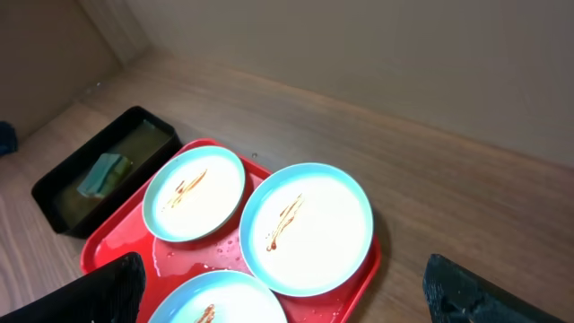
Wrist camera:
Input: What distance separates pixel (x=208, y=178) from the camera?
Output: 51.8 centimetres
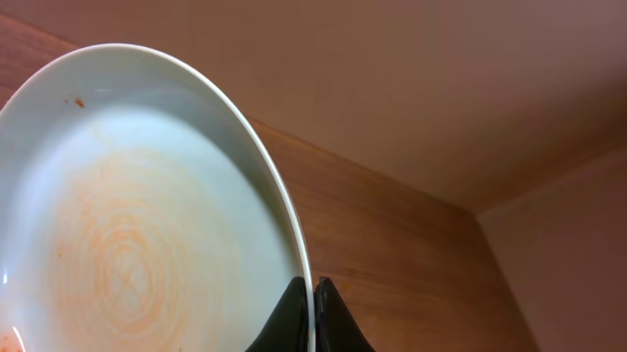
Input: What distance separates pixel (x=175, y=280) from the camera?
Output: 11.9 centimetres
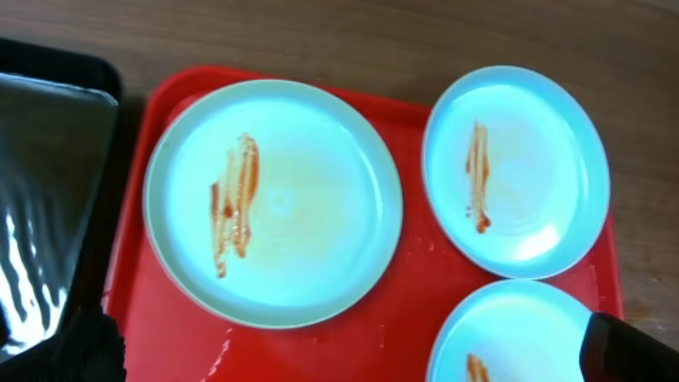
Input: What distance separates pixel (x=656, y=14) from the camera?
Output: 55.2 centimetres
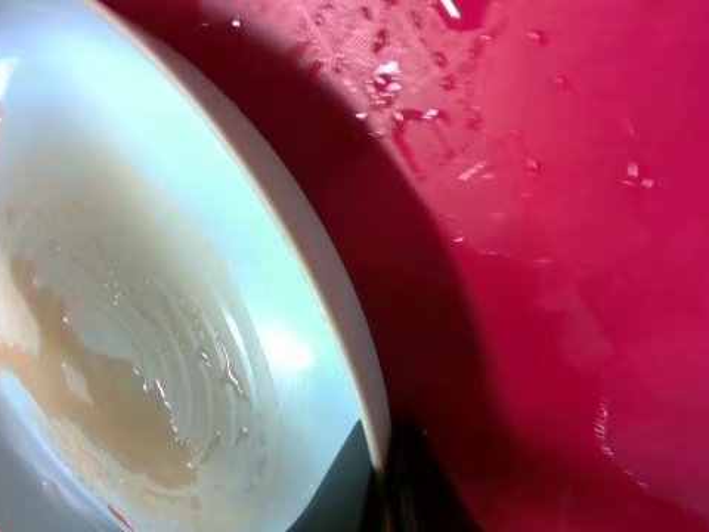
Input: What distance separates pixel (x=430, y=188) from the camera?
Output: 7.7 centimetres
